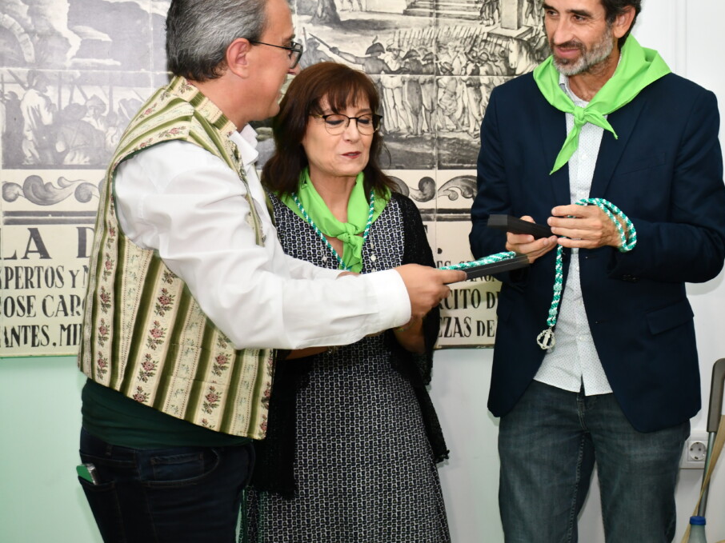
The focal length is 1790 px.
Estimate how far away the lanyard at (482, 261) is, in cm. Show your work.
Edge pixels: (442, 269), (515, 252)
Physical size ≈ 12.3 cm
Size in the image = sqrt((515 - 442)^2 + (269 - 252)^2) = 75 px
Depth = focal length * physical size / size in the image = 1790 * 12.3 / 75 = 293.6 cm
